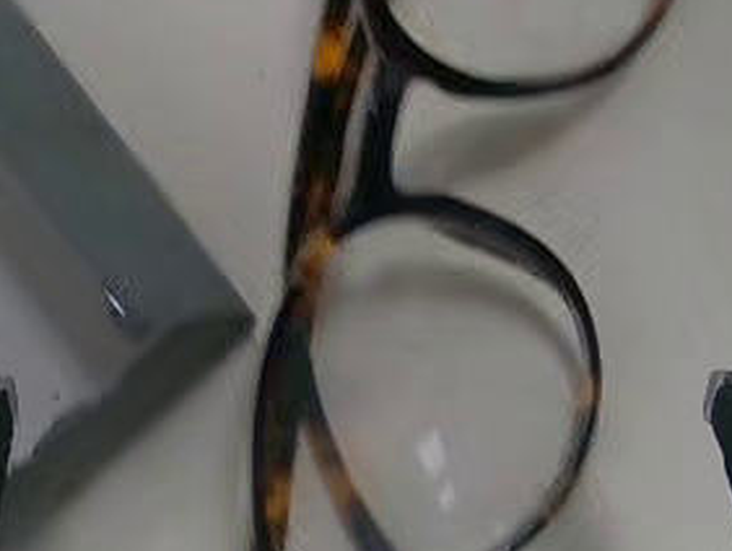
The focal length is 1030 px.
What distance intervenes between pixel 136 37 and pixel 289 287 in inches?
1.68

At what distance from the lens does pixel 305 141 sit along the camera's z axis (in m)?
0.141

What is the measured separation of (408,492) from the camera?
138mm

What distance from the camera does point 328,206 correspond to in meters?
0.141

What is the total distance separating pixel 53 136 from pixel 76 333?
3.0 centimetres

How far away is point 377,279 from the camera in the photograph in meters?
0.140

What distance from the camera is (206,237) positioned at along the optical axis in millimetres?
143

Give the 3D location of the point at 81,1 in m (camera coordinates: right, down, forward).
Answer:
(-0.042, -0.040, 0.147)

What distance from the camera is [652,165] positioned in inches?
5.24

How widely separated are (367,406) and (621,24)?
60 mm

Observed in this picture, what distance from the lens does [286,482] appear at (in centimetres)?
14.0

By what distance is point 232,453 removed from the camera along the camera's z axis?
0.465ft

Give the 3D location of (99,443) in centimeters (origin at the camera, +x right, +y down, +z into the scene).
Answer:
(-3.9, 2.5, 14.5)

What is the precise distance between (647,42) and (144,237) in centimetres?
7.0

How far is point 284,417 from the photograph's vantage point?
0.141 m

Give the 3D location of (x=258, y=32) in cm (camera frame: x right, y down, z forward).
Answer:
(-1.5, -3.4, 14.3)

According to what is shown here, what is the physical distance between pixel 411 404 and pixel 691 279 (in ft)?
0.129

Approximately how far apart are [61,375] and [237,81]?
50mm
